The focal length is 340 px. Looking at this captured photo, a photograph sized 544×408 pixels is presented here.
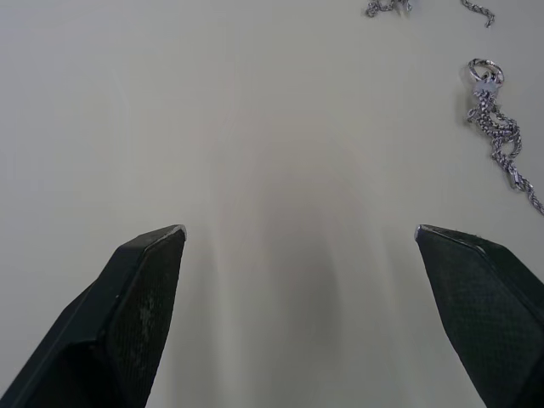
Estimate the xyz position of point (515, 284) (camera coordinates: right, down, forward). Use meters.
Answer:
(0.046, 0.015, 0.062)

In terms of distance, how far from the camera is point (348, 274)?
0.136 m

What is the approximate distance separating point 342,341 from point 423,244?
53mm

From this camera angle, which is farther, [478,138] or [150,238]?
[478,138]

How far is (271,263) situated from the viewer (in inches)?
5.37

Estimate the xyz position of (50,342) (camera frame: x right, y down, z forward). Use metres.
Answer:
(-0.037, 0.023, 0.055)

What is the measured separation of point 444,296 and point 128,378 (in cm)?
7.4

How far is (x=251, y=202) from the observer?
0.475 feet

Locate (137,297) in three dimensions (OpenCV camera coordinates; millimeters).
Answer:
(-26, 18, 65)

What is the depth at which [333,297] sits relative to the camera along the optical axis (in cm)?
13.2

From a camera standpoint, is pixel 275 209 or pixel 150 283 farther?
pixel 275 209

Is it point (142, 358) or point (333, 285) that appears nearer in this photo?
point (142, 358)

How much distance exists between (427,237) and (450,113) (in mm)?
110

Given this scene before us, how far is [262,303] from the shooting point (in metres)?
0.131

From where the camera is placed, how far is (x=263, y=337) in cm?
12.6

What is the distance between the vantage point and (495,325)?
0.065 meters

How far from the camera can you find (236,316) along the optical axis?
0.129m

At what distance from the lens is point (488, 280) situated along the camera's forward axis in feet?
0.222

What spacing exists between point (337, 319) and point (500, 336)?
0.071 m

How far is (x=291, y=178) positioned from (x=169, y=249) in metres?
0.075
